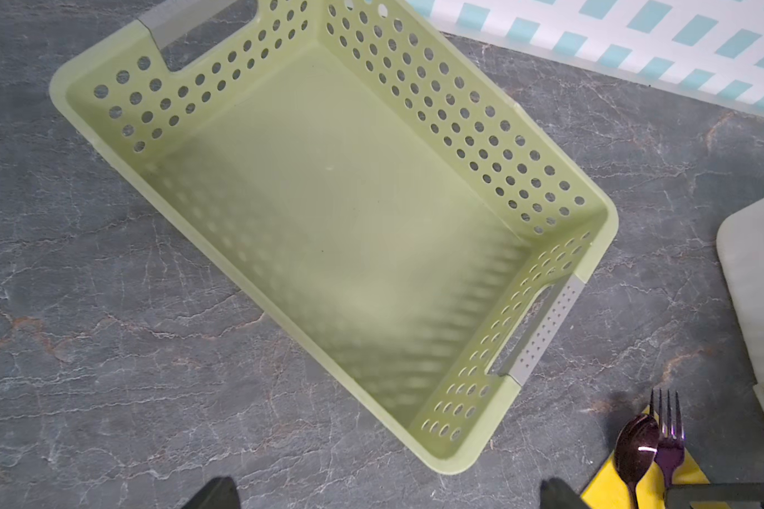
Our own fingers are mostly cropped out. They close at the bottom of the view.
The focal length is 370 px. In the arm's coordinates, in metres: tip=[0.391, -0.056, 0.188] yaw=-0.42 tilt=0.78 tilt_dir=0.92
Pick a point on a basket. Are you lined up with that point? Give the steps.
Basket: pixel (373, 190)
Spot straight below the gripper: (325, 443)
Gap right in the image ~ 0.031 m
Gap up in the image ~ 0.185 m
Image right, in the arm's axes = (cos(yaw), sin(yaw)) = (cos(-0.42), sin(-0.42)) = (0.913, -0.408)
Image up, in the arm's axes = (-sin(yaw), cos(yaw)) = (0.408, 0.913)
Move = gap right * image right + gap up * image up = 0.031 * (0.913, -0.408) + 0.185 * (0.408, 0.913) = (0.104, 0.156) m
New position = tip + move = (0.391, -0.056) + (0.104, 0.156) = (0.495, 0.100) m
Length of the move = sqrt(0.104**2 + 0.156**2) = 0.187 m
Lined up (within 0.02 m)? 0.187 >= 0.02, so no
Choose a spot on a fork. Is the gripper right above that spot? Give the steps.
Fork: pixel (673, 437)
Spot straight below the gripper: (325, 443)
Gap right in the image ~ 0.284 m
Gap up in the image ~ -0.003 m
Image right, in the arm's axes = (cos(yaw), sin(yaw)) = (cos(-0.42), sin(-0.42)) = (0.913, -0.408)
Image up, in the arm's axes = (-sin(yaw), cos(yaw)) = (0.408, 0.913)
Move = gap right * image right + gap up * image up = 0.284 * (0.913, -0.408) + (-0.003) * (0.408, 0.913) = (0.258, -0.119) m
New position = tip + move = (0.391, -0.056) + (0.258, -0.119) = (0.649, -0.175) m
Length of the move = sqrt(0.258**2 + (-0.119)**2) = 0.284 m
Lined up (within 0.02 m)? 0.284 >= 0.02, so no
